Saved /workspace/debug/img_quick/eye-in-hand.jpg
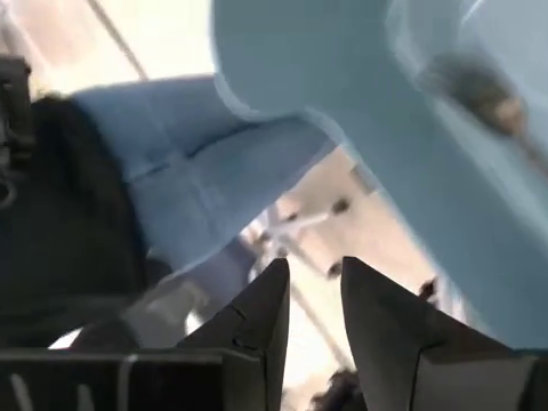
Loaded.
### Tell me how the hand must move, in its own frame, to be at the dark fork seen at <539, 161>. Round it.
right 0.12 metres, then up 0.01 metres, then forward 0.09 metres

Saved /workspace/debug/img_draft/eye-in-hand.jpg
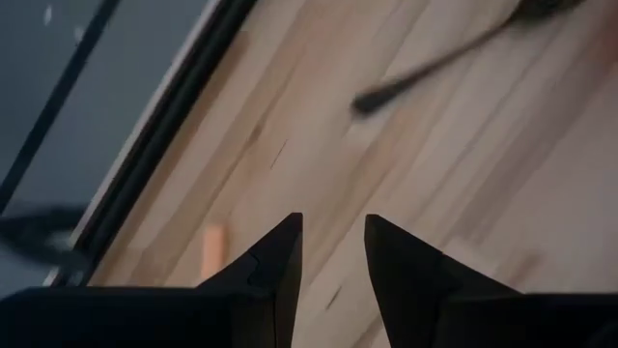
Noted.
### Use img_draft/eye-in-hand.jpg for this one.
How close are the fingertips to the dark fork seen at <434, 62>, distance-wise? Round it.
0.20 metres

